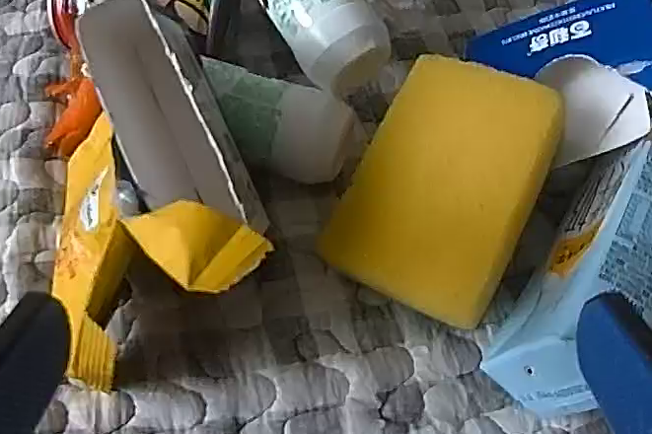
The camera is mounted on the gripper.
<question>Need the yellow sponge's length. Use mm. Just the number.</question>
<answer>87</answer>
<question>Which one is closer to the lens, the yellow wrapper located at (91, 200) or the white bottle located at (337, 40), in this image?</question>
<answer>yellow wrapper</answer>
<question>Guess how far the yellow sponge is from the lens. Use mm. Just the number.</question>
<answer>195</answer>
